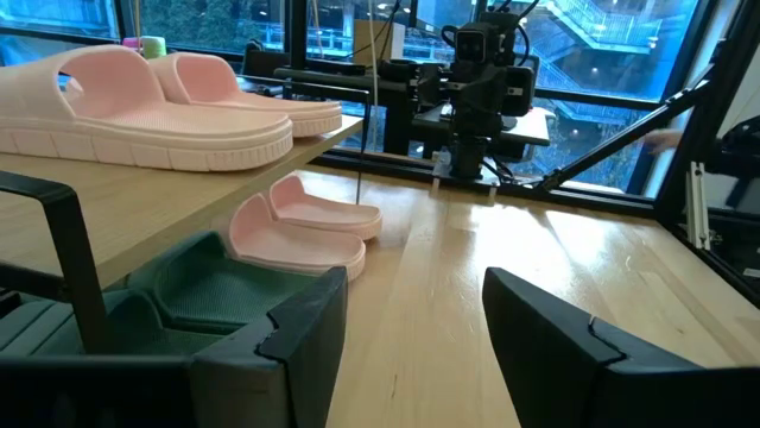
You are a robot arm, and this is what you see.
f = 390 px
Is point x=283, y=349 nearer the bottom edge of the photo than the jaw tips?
yes

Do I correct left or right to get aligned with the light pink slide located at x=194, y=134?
left

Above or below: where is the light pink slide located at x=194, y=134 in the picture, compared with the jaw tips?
above

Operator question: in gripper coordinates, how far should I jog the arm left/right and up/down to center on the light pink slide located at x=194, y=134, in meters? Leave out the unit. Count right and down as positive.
(-0.129, -0.022)

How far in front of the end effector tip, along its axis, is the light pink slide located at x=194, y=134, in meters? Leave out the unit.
0.145

